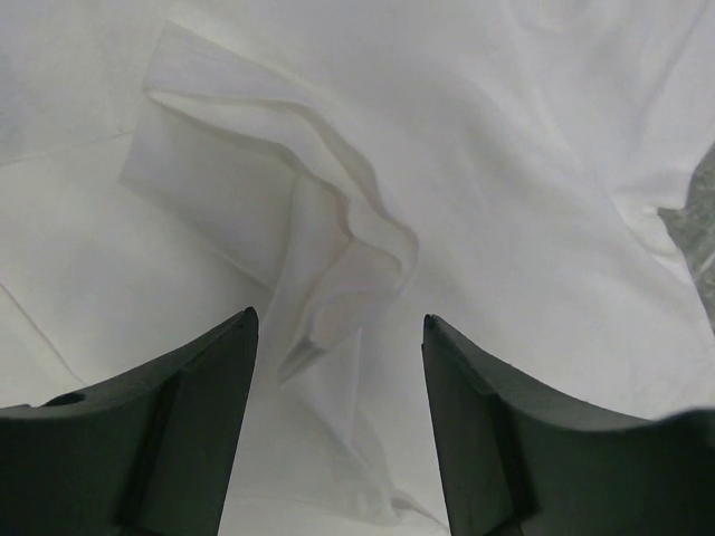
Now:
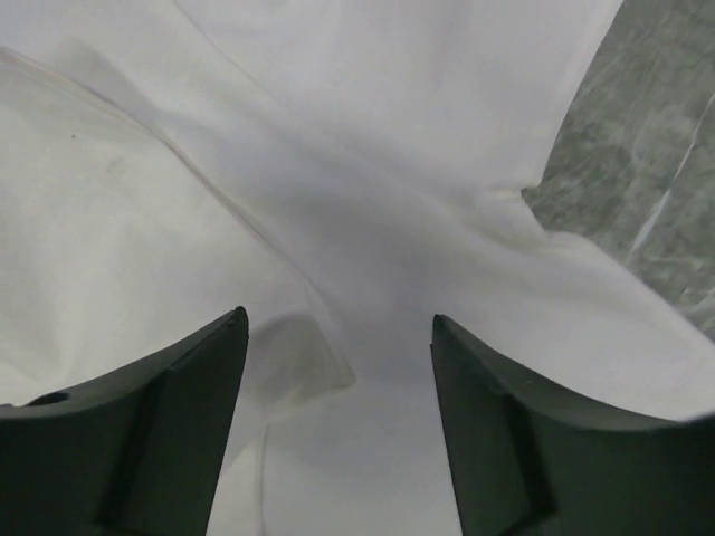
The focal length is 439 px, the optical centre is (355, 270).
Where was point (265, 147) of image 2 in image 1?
[518, 128]
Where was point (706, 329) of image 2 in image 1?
out of view
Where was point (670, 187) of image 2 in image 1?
out of view
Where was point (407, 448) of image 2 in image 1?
hidden
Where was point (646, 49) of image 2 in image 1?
out of view
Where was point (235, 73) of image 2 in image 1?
[519, 61]
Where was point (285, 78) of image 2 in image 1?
[549, 77]
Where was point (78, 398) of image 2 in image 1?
on the gripper
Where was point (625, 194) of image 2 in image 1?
out of view
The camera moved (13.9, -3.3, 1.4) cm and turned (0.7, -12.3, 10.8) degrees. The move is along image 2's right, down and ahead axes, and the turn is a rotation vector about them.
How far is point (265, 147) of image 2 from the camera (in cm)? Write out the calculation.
Match in image 1: (518, 128)
Lens distortion: small
Corrected for the turn = (518, 128) rotated by (-0.7, 12.3, -10.8) degrees = (601, 79)
Disparity in x = 601 - 265 = 336 px
Pixels from centre = 601 - 355 = 246 px
Depth = (focal length * move right - pixels from centre * move ahead) / disparity = (439 * 13.9 - 246 * 1.4) / 336 = (6102.1 - 344.4) / 336 = 5757.7 / 336 = 17.1 cm
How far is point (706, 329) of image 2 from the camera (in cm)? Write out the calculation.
Match in image 1: out of view, so can't triangulate
Estimated depth ~ 23.5 cm
